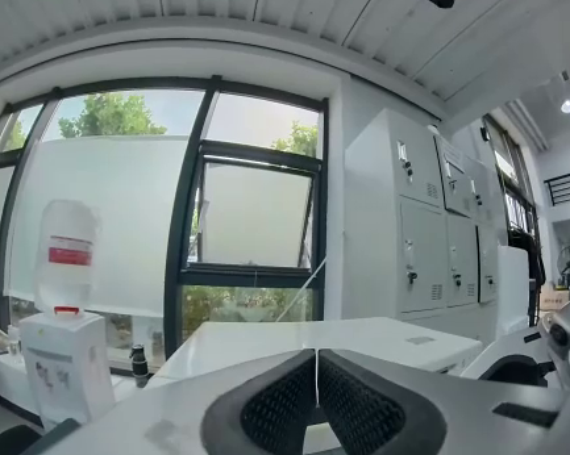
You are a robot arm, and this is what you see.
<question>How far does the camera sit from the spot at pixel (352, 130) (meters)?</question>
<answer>1.25m</answer>
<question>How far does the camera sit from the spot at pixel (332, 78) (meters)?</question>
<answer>1.37m</answer>
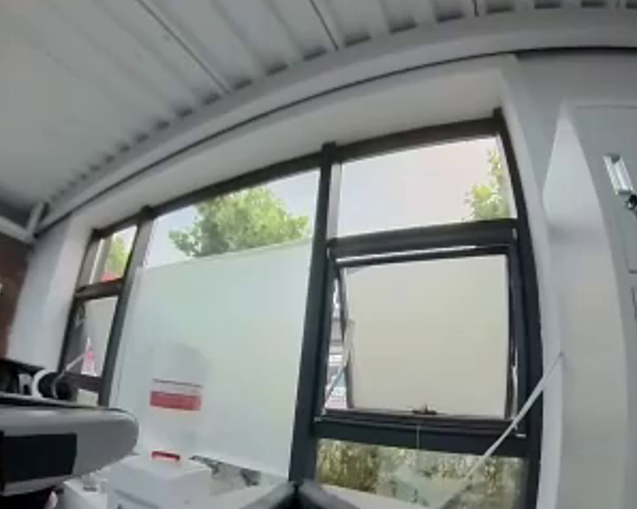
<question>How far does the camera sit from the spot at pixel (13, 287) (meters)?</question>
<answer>2.75m</answer>
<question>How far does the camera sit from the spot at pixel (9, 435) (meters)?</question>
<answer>0.08m</answer>
